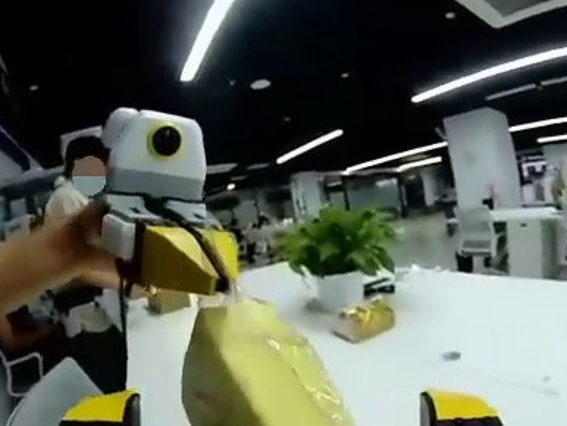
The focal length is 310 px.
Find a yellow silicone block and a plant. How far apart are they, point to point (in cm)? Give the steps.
Yellow silicone block: pixel (268, 416), depth ~ 8.3 cm
Plant: pixel (340, 243), depth ~ 84.2 cm
Difference in the image plane ~ 19.6 cm
Depth difference = 84.2 - 8.3 = 75.9 cm
Distance = sqrt(difference in the image plane**2 + depth difference**2) = sqrt(19.6**2 + 75.9**2) = 78.4 cm
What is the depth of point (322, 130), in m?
4.741
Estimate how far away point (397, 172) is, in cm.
499.9
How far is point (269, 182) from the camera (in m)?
5.328
